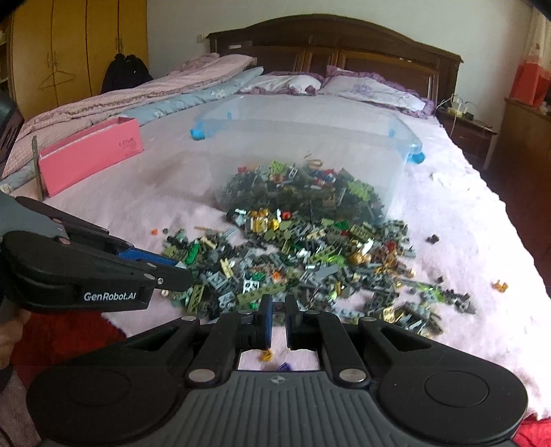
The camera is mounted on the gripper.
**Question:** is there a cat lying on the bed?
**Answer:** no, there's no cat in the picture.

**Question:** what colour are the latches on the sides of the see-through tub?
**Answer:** the latches are blue.

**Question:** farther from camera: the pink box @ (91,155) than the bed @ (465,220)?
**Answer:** Yes.

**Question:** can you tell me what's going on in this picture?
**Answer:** a black gripper is held over a bed where lots of small, mostly green and grey toy pieces are spread out in front of a clear plastic tub, with pillows and a dark wooden headboard behind.

